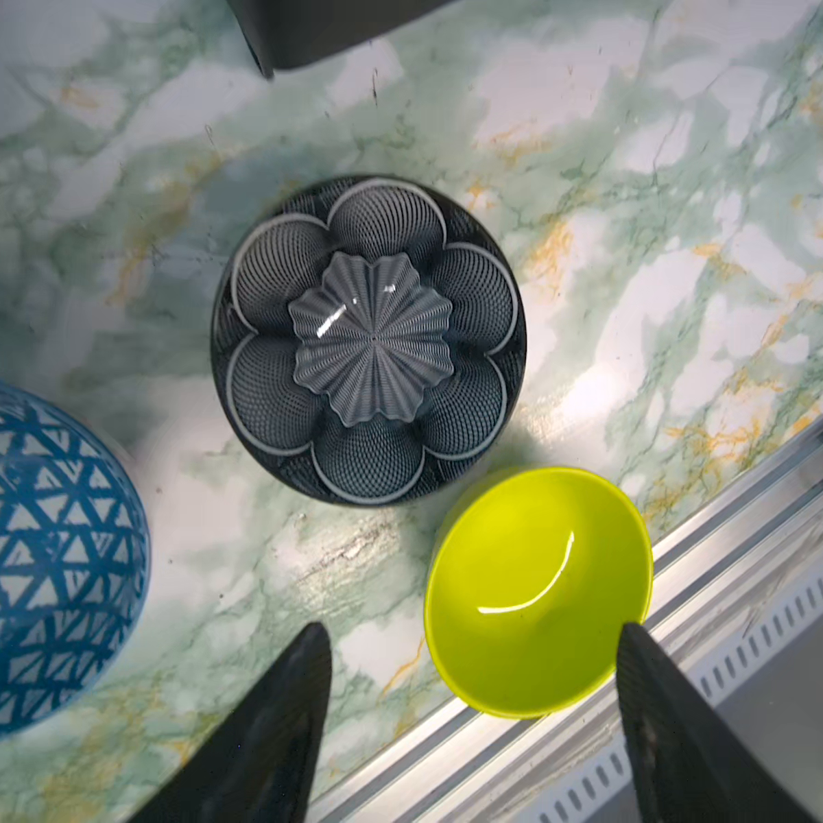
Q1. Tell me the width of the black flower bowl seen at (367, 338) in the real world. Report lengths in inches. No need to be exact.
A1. 5 inches

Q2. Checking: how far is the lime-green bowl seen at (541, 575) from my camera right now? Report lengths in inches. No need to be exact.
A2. 10 inches

